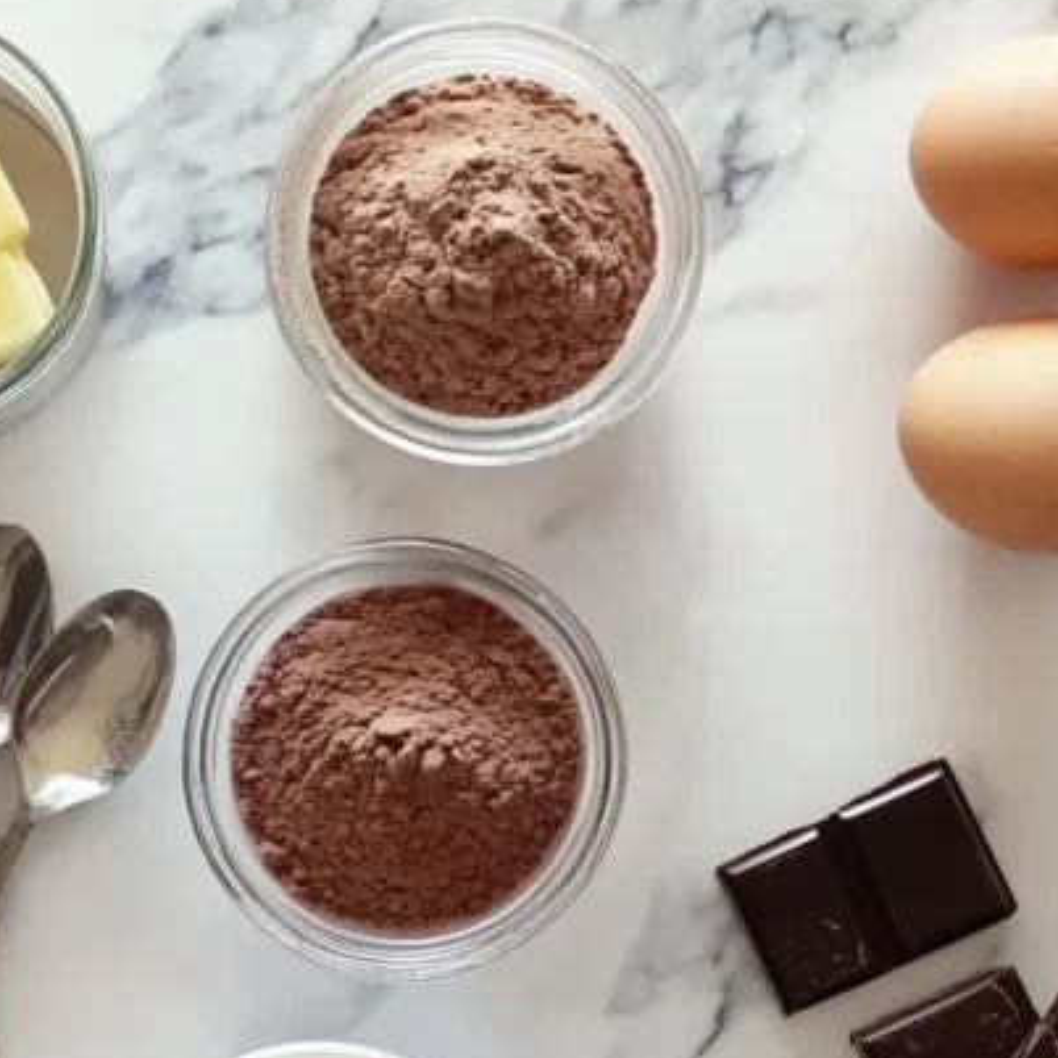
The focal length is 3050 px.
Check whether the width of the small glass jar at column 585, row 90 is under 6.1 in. Yep.
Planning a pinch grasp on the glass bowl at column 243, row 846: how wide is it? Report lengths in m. About 0.081 m, judging by the image.
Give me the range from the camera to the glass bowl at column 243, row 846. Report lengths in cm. I'd estimate 56.3 cm.
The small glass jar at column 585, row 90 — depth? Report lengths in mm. Approximately 570 mm.
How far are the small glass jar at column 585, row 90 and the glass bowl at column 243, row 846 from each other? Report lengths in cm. Somewhere around 15.5 cm.
